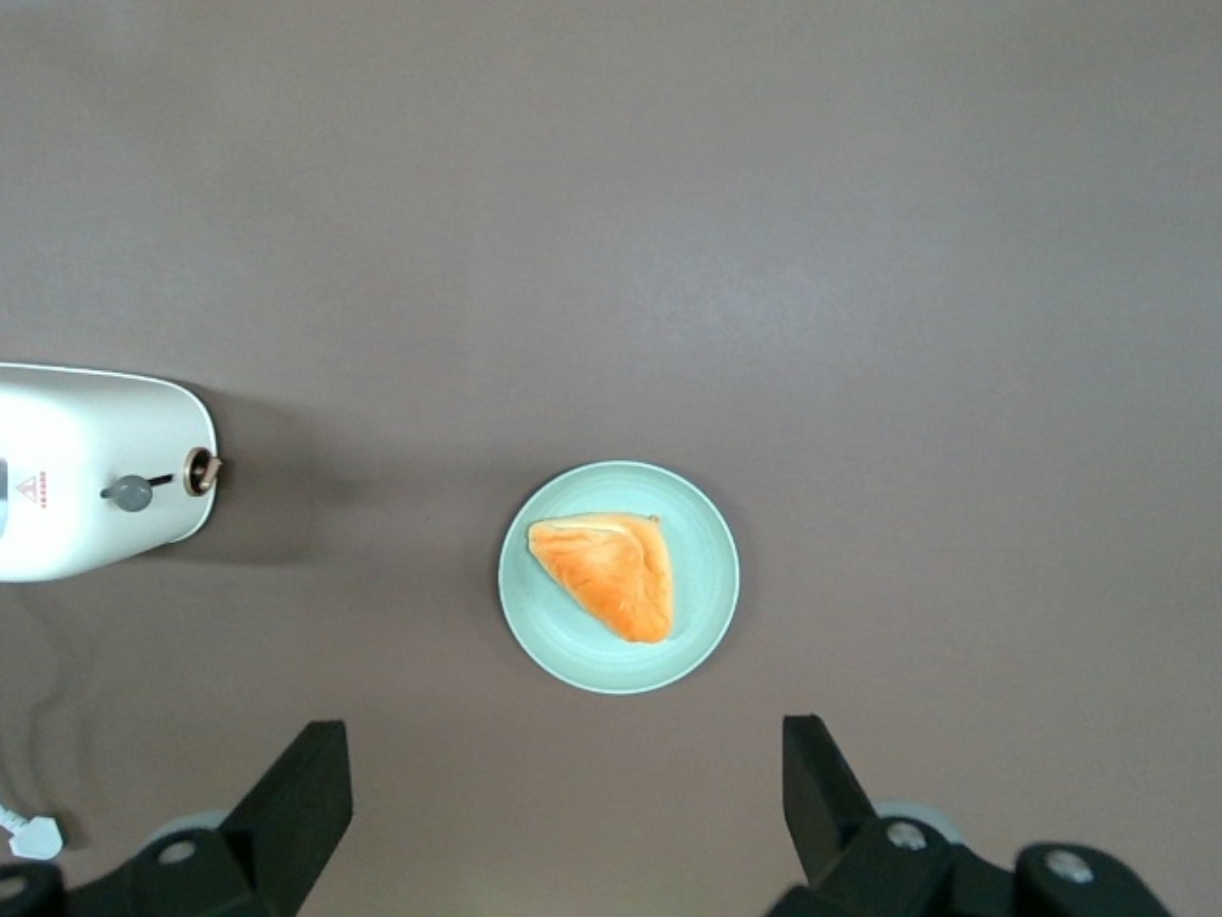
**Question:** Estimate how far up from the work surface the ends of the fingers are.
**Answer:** 46.8 cm

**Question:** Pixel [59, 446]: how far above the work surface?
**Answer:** 15.8 cm

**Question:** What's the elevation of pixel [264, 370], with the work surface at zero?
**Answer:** 0.0 cm

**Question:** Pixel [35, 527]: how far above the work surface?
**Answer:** 16.0 cm

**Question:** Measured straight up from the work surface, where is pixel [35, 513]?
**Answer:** 16.0 cm

